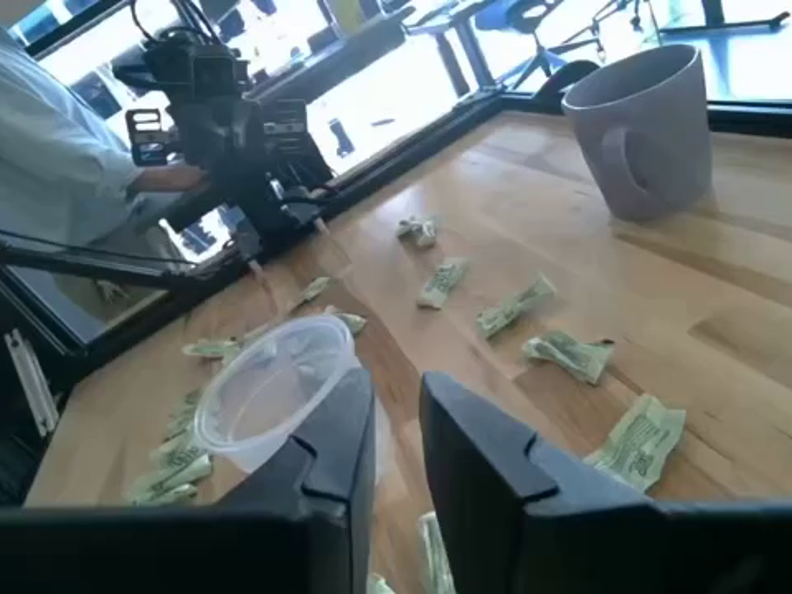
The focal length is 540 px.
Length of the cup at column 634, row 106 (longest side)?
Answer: approximately 12.0 centimetres
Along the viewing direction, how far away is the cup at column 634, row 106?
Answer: approximately 33.7 centimetres
